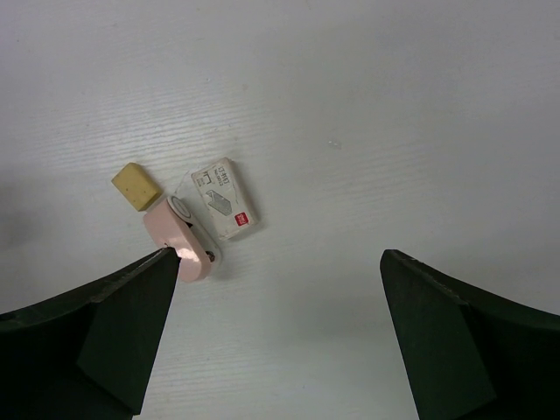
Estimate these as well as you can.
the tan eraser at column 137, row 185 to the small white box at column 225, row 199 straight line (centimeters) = 7
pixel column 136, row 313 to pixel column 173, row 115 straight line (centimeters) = 19
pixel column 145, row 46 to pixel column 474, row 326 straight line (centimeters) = 29
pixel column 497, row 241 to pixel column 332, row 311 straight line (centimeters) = 13
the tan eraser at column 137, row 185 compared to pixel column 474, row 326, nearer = pixel column 474, row 326
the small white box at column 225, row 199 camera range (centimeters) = 25
